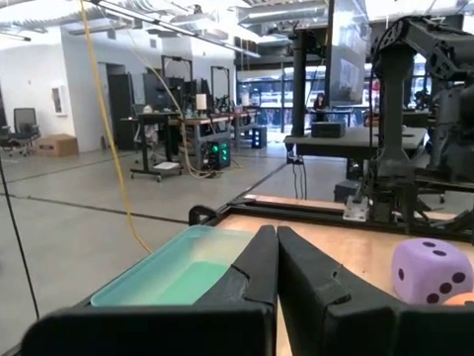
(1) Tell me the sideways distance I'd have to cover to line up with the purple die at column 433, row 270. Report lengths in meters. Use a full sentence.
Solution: Measured sideways from the fingers, the position of the purple die at column 433, row 270 is 0.236 meters right.
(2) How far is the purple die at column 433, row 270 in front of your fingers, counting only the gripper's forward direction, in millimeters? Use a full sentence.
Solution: The remaining forward travel before the fingers are even with the purple die at column 433, row 270 is 257 millimeters.
